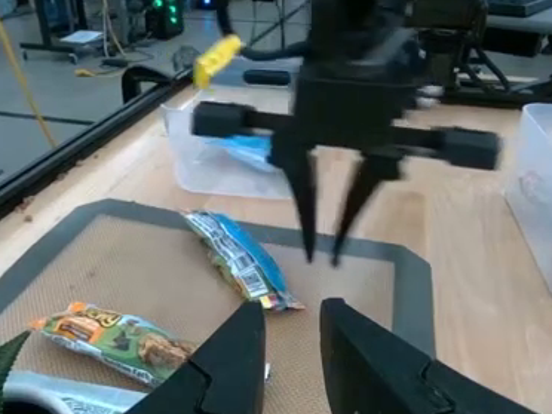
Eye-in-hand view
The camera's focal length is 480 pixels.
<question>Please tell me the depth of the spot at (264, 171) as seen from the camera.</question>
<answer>About 442 millimetres.</answer>
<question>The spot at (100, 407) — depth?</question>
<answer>Its depth is about 220 millimetres.</answer>
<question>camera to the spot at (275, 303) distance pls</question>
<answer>Its depth is about 307 millimetres.</answer>
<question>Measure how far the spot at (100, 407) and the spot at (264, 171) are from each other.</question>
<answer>Straight line: 267 millimetres.</answer>
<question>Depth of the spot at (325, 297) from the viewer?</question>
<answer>I'd estimate 328 millimetres.</answer>
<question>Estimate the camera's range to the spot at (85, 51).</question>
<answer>Maybe 4197 millimetres.</answer>
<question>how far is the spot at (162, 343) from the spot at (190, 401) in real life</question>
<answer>Looks like 204 millimetres.</answer>
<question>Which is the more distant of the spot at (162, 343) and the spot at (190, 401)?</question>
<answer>That would be the spot at (162, 343).</answer>
